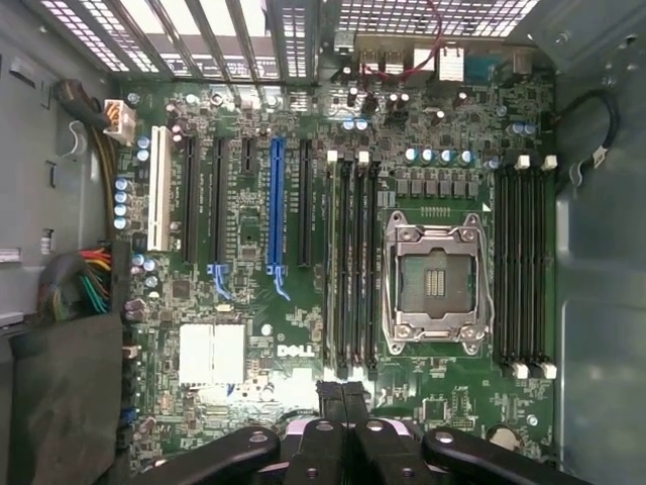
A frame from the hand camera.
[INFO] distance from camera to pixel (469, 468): 3.4 inches.
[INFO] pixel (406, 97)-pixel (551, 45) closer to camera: Pixel (551, 45).
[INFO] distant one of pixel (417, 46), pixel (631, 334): Pixel (417, 46).
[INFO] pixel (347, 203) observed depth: 11.4 inches.
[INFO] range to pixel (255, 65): 10.5 inches.
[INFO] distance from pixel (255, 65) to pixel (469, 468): 10.2 inches.
